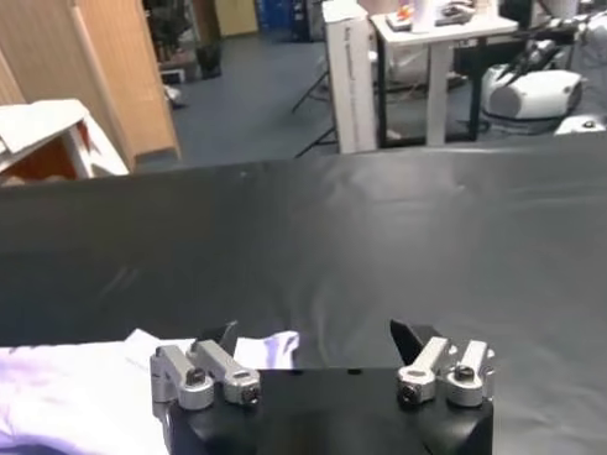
between the spot at (382,223) and the spot at (224,157) which is further from camera

The spot at (224,157)

between the spot at (36,140) and the spot at (364,209) which is further from camera

The spot at (36,140)

between the spot at (282,62) and the spot at (246,129) which is further from camera

The spot at (282,62)

How far away from the viewer does the spot at (360,38) sit? (in cm)

About 113.8 cm

What distance is there between the spot at (360,38) and the spot at (282,62)? (in cm)

About 413.1 cm

